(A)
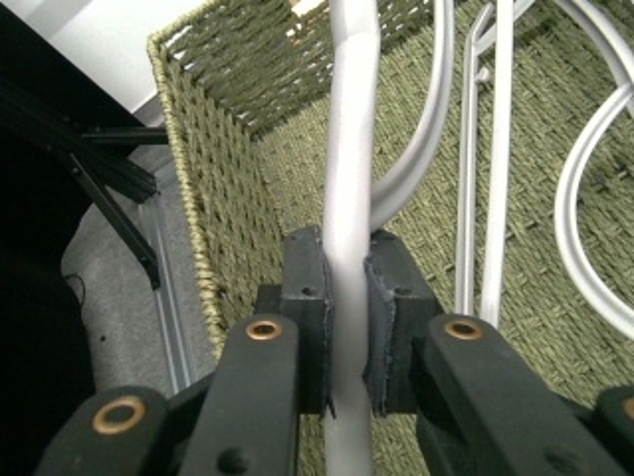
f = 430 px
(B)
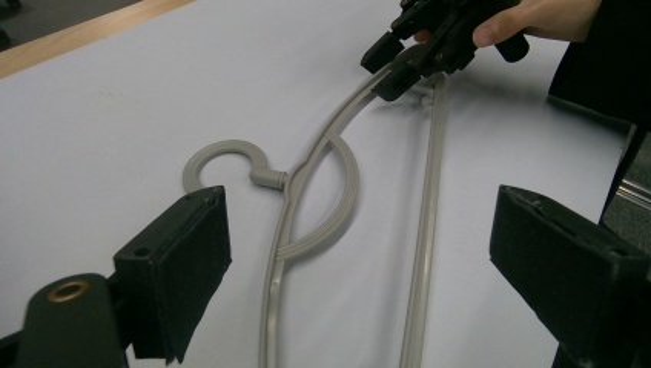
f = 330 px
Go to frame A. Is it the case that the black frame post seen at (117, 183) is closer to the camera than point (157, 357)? No
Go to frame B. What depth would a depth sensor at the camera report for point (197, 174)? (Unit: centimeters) 25.8
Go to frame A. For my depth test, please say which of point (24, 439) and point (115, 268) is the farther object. point (115, 268)
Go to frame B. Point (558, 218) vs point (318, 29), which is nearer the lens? point (558, 218)
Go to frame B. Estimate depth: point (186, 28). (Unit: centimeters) 39.1
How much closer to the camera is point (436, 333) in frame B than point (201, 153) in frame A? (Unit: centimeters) 5.2
